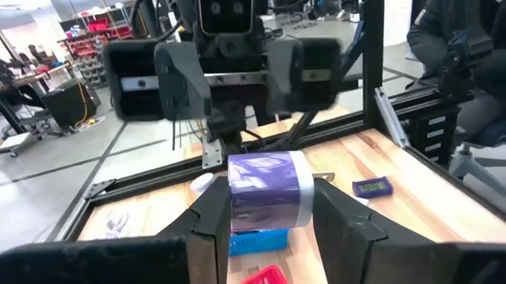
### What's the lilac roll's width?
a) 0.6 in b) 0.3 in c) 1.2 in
c) 1.2 in

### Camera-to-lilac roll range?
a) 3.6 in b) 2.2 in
a) 3.6 in

